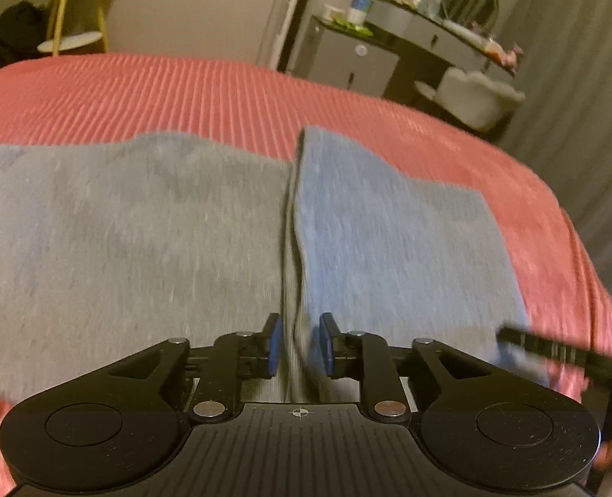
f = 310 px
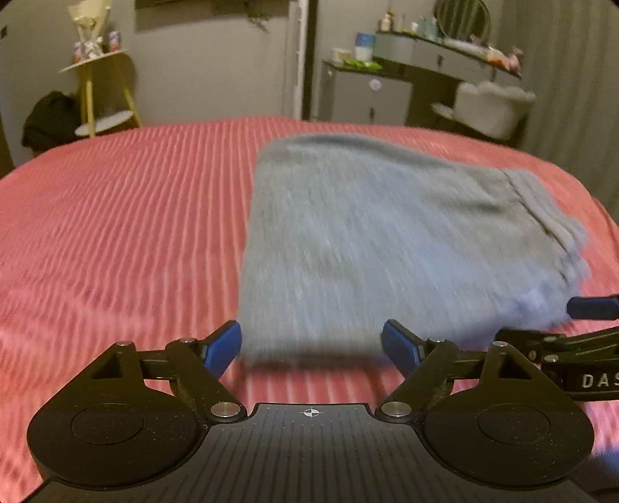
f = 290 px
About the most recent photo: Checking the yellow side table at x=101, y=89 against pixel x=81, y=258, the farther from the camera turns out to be the yellow side table at x=101, y=89.
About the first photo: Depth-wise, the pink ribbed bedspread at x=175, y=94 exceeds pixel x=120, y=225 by 15.4 centimeters.
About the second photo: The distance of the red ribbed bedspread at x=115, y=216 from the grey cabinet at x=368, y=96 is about 131.8 centimeters.
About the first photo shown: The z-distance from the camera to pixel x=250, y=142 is 32.9 centimeters.
